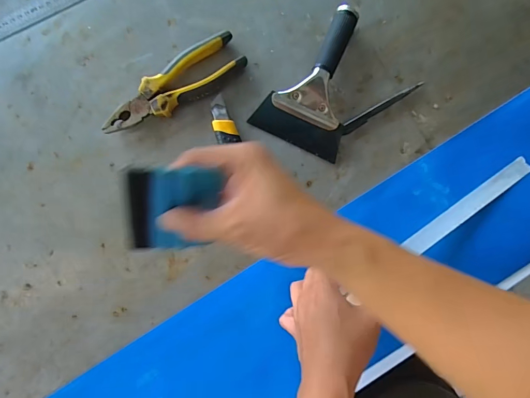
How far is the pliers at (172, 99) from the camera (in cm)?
45.5
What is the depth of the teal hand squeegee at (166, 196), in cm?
28.9
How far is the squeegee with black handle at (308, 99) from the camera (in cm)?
46.2
